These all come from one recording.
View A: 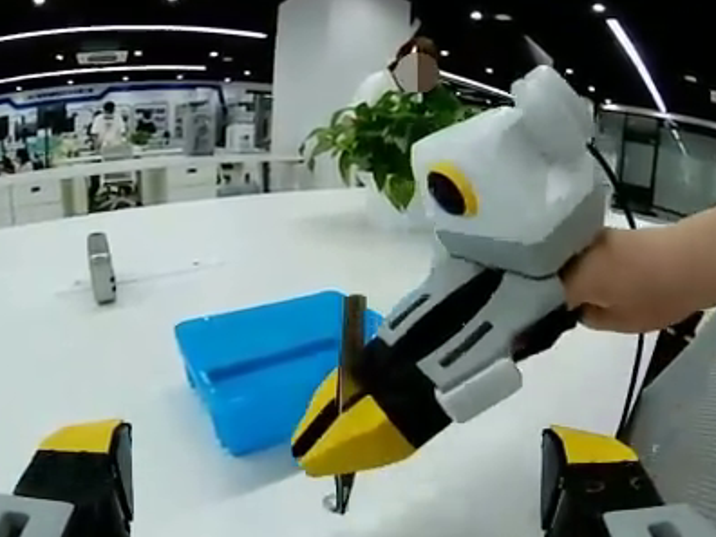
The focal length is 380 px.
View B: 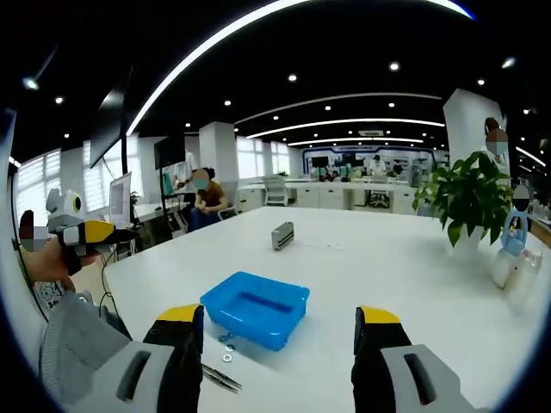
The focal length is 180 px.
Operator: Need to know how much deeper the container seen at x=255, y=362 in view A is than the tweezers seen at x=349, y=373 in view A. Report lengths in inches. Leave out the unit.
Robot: 6.2
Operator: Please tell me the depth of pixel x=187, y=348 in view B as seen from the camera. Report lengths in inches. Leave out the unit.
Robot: 3.2
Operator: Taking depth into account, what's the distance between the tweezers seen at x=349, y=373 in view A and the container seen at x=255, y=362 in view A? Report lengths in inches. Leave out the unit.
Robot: 7.2
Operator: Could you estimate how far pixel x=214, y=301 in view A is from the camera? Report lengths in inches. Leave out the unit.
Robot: 18.0
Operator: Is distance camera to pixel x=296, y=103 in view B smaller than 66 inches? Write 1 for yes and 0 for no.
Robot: 0
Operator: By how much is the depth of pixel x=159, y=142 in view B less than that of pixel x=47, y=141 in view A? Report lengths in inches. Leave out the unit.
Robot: 80.4
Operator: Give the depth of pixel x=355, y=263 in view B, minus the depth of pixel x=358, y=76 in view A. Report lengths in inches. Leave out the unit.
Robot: -94.9
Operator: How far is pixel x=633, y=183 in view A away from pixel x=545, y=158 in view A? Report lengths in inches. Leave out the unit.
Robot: 248.8
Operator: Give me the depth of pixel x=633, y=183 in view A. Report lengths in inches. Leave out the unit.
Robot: 184.3
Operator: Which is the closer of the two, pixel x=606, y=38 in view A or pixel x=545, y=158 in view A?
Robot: pixel x=545, y=158 in view A
